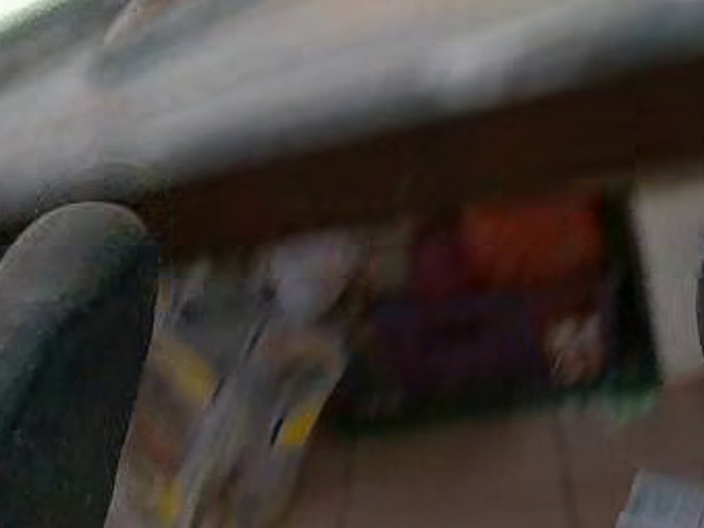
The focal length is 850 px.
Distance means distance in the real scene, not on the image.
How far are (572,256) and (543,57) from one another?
0.690 meters

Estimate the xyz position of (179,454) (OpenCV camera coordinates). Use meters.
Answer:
(-0.192, 0.211, 0.960)

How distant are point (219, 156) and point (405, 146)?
7.6 centimetres

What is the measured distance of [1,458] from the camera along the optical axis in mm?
64

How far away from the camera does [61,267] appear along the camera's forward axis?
8.3 cm

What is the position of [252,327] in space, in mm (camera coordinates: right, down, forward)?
(-117, 73, 1000)

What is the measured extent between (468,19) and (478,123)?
5.6 centimetres

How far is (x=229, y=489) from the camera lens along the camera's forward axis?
1.000m

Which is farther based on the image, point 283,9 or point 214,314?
point 214,314

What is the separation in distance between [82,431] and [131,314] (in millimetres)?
17

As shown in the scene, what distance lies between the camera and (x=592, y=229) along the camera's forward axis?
3.120ft

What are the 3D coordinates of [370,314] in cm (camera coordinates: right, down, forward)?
(2.3, 6.1, 103.2)

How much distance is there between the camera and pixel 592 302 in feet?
3.316

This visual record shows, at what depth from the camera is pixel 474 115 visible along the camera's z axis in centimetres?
32.4

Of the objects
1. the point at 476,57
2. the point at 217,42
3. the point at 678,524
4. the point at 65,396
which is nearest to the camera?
the point at 65,396

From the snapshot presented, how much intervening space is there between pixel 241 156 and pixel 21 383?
28.0 cm

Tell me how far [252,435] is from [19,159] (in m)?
0.622

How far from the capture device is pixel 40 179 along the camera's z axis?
36.4cm

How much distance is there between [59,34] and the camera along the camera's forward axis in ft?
1.592

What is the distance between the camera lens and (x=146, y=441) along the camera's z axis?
0.988 m

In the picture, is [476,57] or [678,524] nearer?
[476,57]

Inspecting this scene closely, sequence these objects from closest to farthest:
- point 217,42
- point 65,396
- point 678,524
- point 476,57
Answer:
1. point 65,396
2. point 476,57
3. point 217,42
4. point 678,524
